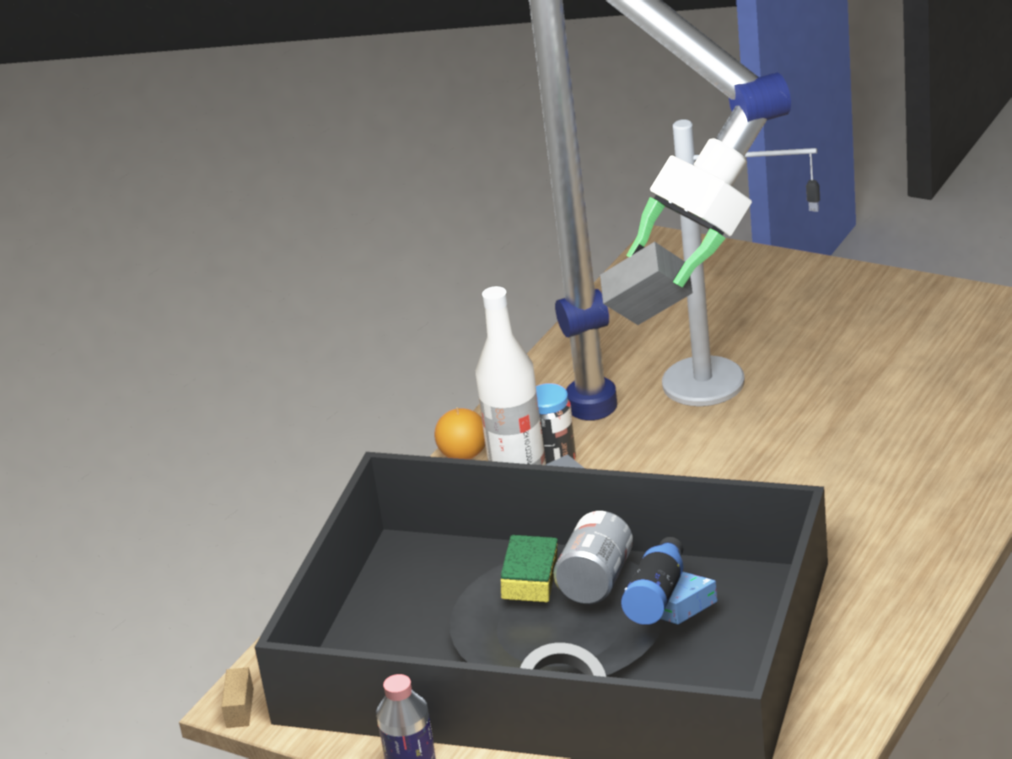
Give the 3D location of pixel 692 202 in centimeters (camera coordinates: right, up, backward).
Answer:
(22.5, 21.3, -287.6)

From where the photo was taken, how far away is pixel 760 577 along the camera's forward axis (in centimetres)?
298.1

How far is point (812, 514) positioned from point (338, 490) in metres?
1.687

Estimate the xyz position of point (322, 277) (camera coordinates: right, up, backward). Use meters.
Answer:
(-0.391, 0.217, -5.097)

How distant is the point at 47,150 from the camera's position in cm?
576.6

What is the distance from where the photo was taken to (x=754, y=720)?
2.632m

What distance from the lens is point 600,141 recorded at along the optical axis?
5.482 m

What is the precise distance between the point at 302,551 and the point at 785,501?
59.83 inches

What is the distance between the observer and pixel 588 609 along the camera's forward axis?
2.959m

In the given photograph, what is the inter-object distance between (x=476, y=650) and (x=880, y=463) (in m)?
0.629

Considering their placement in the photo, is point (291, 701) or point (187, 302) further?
point (187, 302)

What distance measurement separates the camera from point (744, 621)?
2.912 meters

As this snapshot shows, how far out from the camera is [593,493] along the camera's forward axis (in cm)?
302.2

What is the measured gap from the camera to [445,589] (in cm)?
303.3

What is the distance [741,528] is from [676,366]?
454 millimetres

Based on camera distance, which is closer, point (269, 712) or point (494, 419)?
point (269, 712)

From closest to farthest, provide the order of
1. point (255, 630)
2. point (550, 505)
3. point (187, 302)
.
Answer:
point (550, 505)
point (255, 630)
point (187, 302)

